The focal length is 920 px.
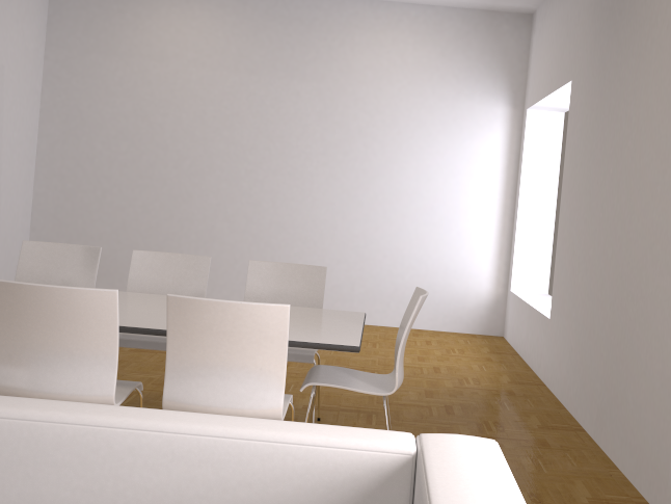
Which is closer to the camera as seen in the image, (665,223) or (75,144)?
(665,223)

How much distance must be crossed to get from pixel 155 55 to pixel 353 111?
2.21 metres

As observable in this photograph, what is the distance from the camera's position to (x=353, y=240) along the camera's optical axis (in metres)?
9.97

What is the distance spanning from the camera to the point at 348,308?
10020 mm

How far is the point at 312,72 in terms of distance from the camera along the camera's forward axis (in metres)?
9.90

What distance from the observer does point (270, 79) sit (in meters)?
9.92

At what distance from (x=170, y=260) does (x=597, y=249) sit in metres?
2.72

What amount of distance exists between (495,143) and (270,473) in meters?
8.29

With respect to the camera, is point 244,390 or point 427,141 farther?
point 427,141

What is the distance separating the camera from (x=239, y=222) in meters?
10.0

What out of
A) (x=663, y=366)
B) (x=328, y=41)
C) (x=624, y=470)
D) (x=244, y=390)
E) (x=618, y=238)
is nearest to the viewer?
(x=244, y=390)

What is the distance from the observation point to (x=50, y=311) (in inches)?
142

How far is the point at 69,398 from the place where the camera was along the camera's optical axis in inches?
145

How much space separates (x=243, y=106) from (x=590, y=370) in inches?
212

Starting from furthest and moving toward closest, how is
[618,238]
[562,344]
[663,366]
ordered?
[562,344] → [618,238] → [663,366]

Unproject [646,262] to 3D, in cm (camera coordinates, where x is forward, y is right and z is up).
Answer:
(479, 165, -6)

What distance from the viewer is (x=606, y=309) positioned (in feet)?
18.3

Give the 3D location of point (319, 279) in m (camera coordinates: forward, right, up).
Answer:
(5.59, -0.09, -0.16)

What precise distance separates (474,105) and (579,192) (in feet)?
11.2

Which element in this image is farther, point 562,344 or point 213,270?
point 213,270

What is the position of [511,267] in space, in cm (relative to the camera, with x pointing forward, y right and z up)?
(976, 188, -17)

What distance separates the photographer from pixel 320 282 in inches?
220

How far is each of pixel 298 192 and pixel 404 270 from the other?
1421 millimetres
